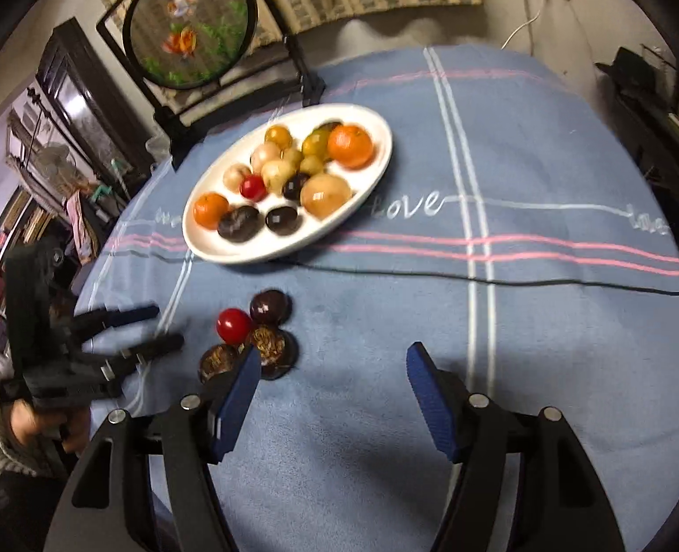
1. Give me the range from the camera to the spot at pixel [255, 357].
Approximately 111mm.
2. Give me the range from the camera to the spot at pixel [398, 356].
Approximately 165mm.
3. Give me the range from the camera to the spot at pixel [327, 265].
Approximately 223mm.
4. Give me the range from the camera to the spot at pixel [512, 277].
Approximately 157mm.
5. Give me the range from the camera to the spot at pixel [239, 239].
Approximately 258mm.
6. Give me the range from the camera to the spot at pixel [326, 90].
Approximately 428mm.
